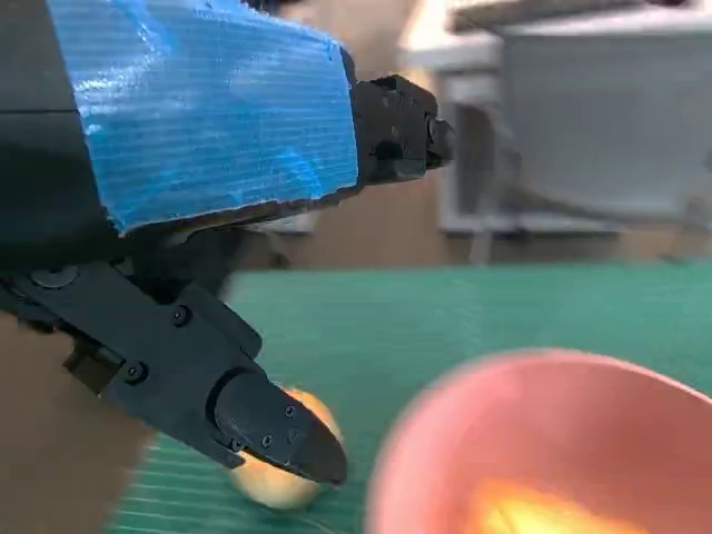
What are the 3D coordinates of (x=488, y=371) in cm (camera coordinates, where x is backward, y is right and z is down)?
(-25.8, 8.0, 6.0)

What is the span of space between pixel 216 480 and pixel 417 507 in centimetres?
16.5

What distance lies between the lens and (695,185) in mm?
840

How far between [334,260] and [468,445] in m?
1.424

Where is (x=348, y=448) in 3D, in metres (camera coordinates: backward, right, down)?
(-0.333, -0.004, 0.137)

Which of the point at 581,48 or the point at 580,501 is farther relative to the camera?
the point at 581,48

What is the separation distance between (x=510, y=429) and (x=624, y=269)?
260 mm

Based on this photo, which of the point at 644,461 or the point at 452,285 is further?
the point at 452,285

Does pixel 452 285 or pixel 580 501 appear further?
pixel 452 285

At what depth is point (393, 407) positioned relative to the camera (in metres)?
0.355

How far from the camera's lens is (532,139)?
93.0 centimetres

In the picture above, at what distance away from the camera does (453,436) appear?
266 mm

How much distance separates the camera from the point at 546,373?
0.835 feet

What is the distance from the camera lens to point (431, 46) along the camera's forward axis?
3.465ft

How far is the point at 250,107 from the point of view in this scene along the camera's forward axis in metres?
0.065

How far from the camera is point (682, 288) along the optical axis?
40.6 centimetres

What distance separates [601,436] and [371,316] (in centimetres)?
23.2

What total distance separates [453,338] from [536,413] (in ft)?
0.462

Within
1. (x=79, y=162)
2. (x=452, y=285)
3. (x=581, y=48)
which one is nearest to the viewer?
(x=79, y=162)

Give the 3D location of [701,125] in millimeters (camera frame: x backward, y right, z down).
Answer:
(-768, 617, -257)

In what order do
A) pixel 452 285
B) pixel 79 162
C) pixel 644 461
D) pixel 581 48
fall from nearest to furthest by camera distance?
pixel 79 162 < pixel 644 461 < pixel 452 285 < pixel 581 48

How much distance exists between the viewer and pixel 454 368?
1.234ft

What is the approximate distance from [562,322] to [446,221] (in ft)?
4.346
